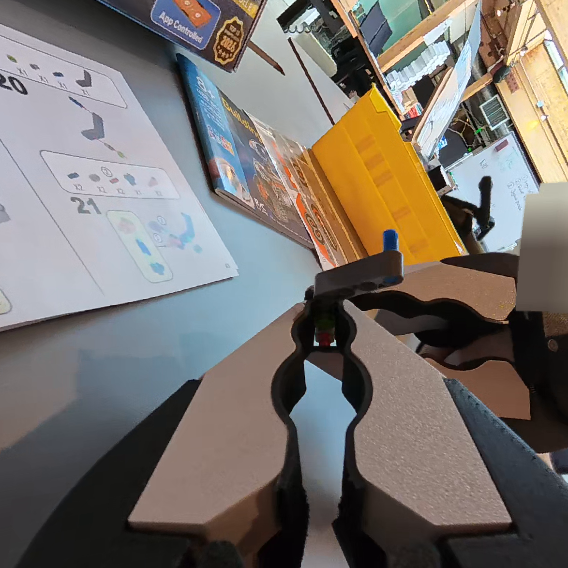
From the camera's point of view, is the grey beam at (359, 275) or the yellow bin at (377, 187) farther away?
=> yellow bin
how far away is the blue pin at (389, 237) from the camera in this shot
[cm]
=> 11.8
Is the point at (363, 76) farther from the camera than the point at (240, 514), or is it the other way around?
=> point at (363, 76)
